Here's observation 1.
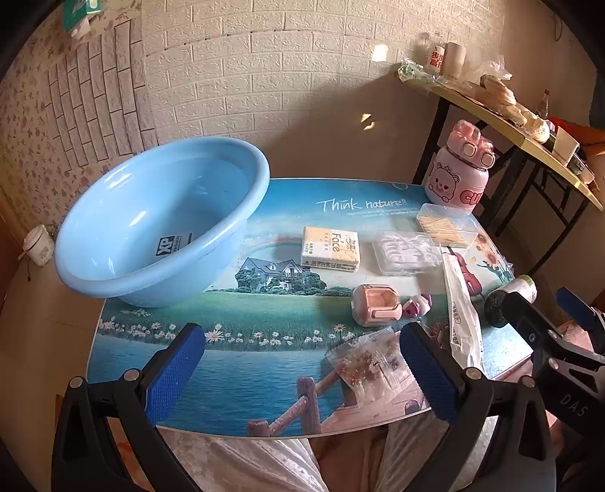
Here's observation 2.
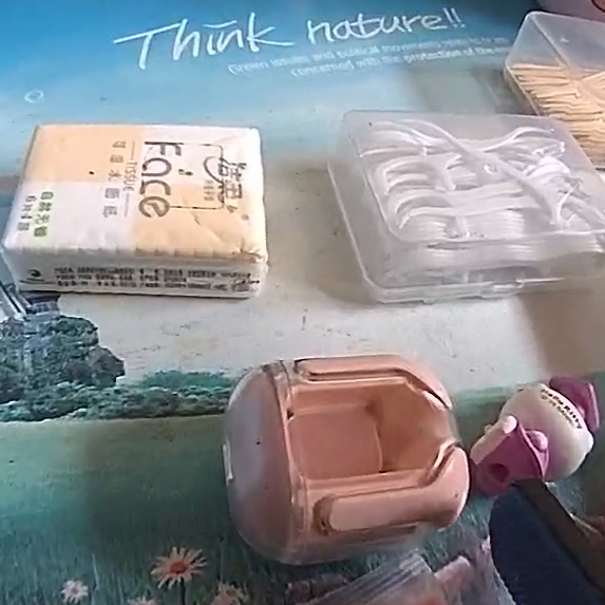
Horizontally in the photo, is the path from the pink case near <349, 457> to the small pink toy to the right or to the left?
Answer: Right.
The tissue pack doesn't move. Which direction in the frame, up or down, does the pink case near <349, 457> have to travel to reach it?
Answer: Up.
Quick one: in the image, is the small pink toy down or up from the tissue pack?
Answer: Down.
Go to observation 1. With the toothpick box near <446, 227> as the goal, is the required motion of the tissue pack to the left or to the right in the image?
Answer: Right.
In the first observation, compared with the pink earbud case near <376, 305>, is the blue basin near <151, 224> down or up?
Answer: Up.
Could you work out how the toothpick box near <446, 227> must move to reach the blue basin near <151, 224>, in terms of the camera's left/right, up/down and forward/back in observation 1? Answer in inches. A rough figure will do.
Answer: Left: 17 inches, up: 0 inches, back: 1 inch.
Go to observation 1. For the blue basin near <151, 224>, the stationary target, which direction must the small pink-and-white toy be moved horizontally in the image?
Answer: Left.
